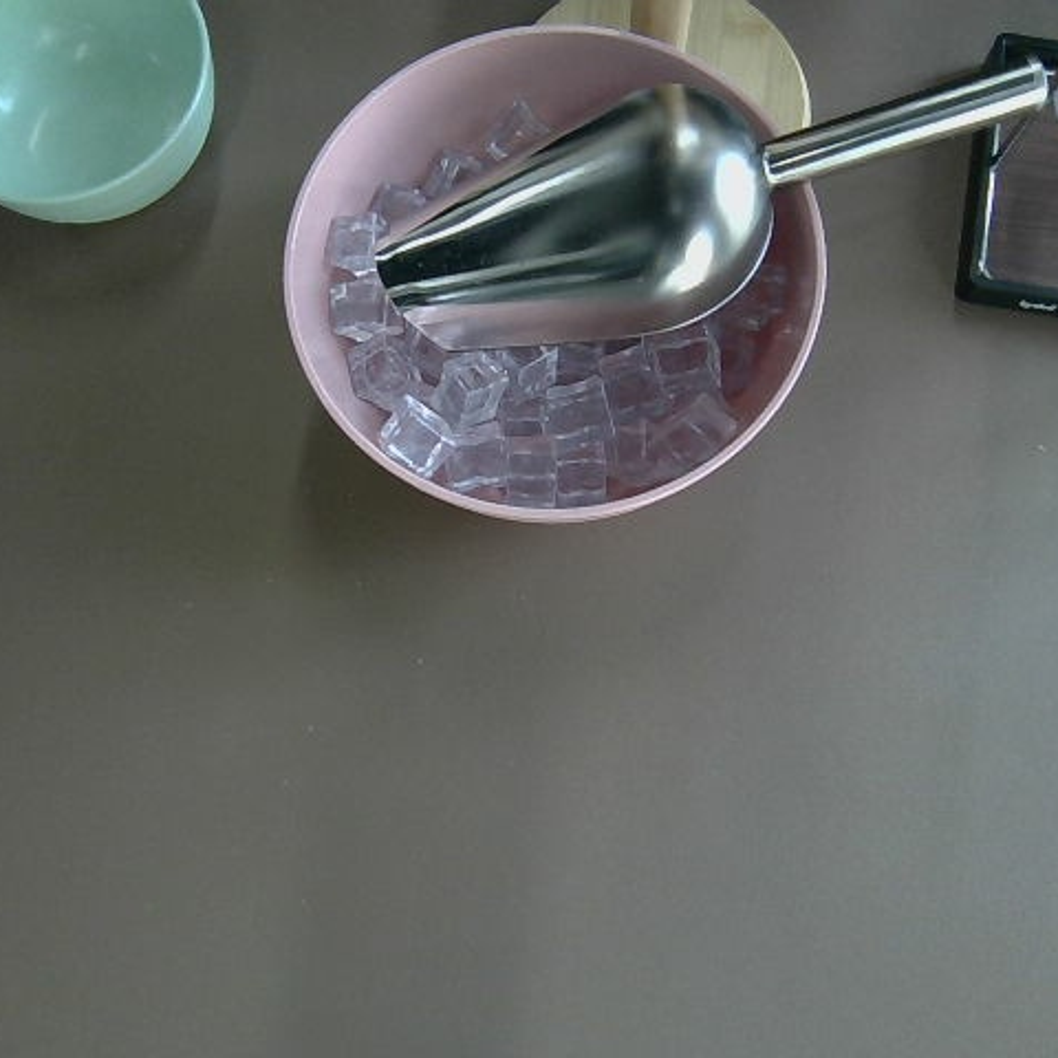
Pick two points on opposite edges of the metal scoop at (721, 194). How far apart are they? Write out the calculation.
Physical size ≈ 7.3 cm
Endpoints: (660, 84), (759, 261)
Size in the image = √((759 − 660)² + (261 − 84)²) = 203 px
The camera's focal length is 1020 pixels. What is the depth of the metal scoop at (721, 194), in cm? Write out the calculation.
Distance = focal length × physical size / size in the image = 1020 × 7.3 / 203 = 36.7 cm
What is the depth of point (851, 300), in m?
0.464
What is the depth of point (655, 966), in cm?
40.2
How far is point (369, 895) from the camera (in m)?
0.414
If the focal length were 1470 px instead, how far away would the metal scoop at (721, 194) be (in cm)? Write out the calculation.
Distance = focal length × physical size / size in the image = 1470 × 7.3 / 203 = 52.9 cm
